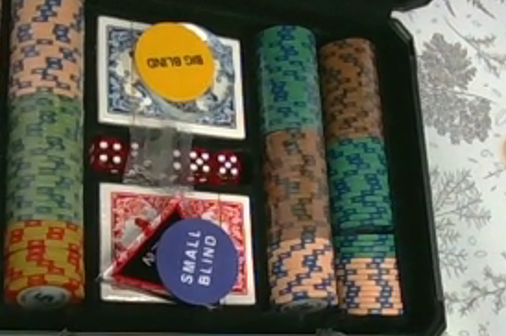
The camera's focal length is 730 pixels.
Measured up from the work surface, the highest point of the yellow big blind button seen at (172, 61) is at 0.040 m.
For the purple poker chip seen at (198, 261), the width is 0.046 m.
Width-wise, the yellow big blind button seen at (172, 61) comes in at 0.046 m.
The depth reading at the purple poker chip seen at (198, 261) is 0.390 m.
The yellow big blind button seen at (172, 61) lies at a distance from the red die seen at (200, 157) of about 0.057 m.
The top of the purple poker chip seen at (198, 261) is 0.042 m above the work surface.
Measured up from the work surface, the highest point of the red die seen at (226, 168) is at 0.026 m.
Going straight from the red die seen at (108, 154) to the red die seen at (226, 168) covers 0.071 m.
